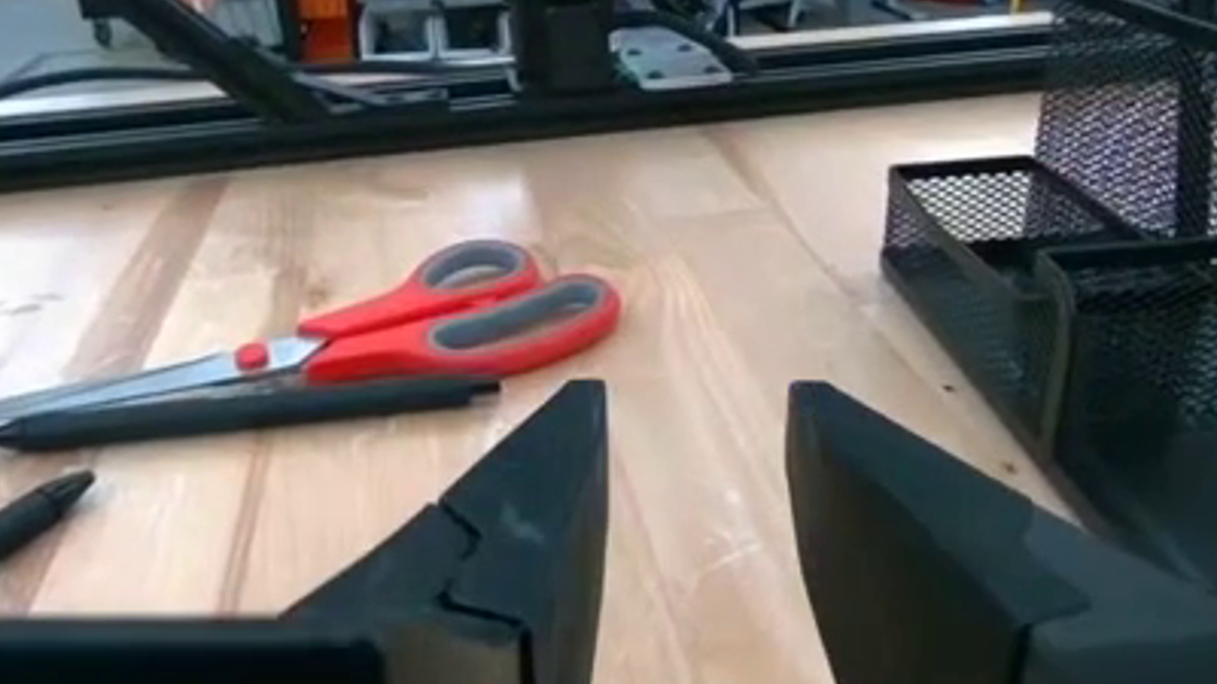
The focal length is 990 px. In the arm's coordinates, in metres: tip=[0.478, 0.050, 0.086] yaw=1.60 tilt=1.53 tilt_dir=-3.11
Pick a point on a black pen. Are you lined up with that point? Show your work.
Black pen: pixel (177, 418)
Spot straight below the gripper: below the picture
Offset right in the picture ≈ -0.135 m
Offset up in the picture ≈ 0.144 m
Picture right, in the arm's axes = (cos(yaw), sin(yaw)) = (cos(1.60), sin(1.60)) = (-0.029, 1.000)
Picture up, in the arm's axes = (-sin(yaw), cos(yaw)) = (-1.000, -0.029)
Move = offset right * picture right + offset up * picture up = -0.135 * (-0.029, 1.000) + 0.144 * (-1.000, -0.029) = (-0.140, -0.139) m
Goal = tip + move = (0.478, 0.050) + (-0.140, -0.139) = (0.338, -0.089) m
Distance to move = sqrt((-0.140)^2 + (-0.139)^2) = 0.197 m
Lined up (within 0.02 m)? 0.197 >= 0.02, so no
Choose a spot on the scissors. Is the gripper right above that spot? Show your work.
Scissors: pixel (476, 320)
Spot straight below the gripper: below the picture
Offset right in the picture ≈ -0.055 m
Offset up in the picture ≈ 0.187 m
Picture right, in the arm's axes = (cos(yaw), sin(yaw)) = (cos(1.60), sin(1.60)) = (-0.029, 1.000)
Picture up, in the arm's axes = (-sin(yaw), cos(yaw)) = (-1.000, -0.029)
Move = offset right * picture right + offset up * picture up = -0.055 * (-0.029, 1.000) + 0.187 * (-1.000, -0.029) = (-0.185, -0.060) m
Goal = tip + move = (0.478, 0.050) + (-0.185, -0.060) = (0.293, -0.010) m
Distance to move = sqrt((-0.185)^2 + (-0.060)^2) = 0.194 m
Lined up (within 0.02 m)? 0.194 >= 0.02, so no
